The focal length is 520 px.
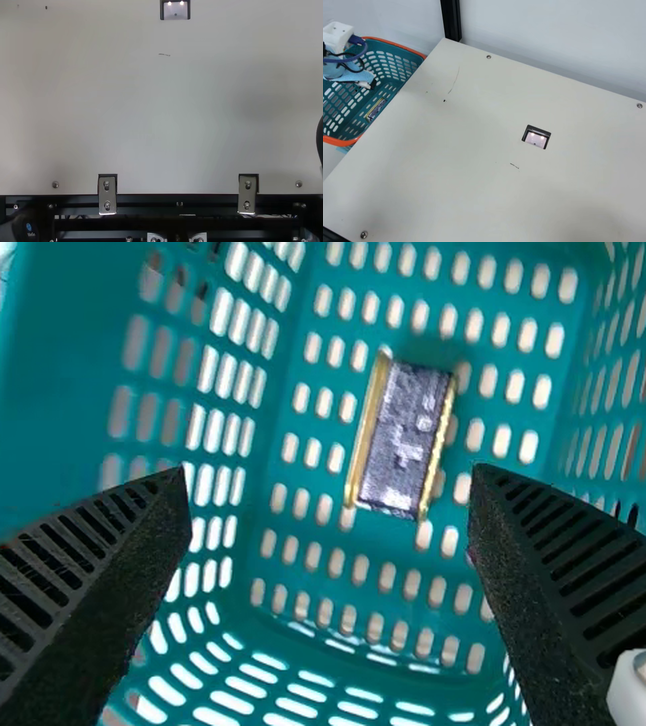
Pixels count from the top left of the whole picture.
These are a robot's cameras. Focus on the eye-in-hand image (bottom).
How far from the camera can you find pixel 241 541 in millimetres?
389

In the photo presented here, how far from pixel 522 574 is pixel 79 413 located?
0.21 m

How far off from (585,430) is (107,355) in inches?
9.83

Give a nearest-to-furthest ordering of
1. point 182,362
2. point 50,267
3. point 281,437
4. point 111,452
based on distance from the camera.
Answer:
point 50,267 < point 111,452 < point 182,362 < point 281,437

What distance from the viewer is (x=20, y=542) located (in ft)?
0.33

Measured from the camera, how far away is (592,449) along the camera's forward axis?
26.8 cm

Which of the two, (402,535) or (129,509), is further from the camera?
(402,535)

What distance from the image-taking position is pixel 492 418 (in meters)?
0.35

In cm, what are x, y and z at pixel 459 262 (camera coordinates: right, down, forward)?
(9.4, -15.3, 35.1)

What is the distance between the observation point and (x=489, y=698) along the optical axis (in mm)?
334

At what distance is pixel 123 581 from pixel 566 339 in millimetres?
326

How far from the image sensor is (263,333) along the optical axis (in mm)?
347

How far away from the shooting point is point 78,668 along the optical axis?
3.53 inches

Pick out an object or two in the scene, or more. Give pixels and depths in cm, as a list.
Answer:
- basket (52,365): 21.7 cm

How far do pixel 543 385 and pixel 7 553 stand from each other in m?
0.33

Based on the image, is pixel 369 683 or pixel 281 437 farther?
pixel 281 437

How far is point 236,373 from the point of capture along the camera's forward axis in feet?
1.09

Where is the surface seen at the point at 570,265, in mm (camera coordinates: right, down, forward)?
(164, -145, 330)
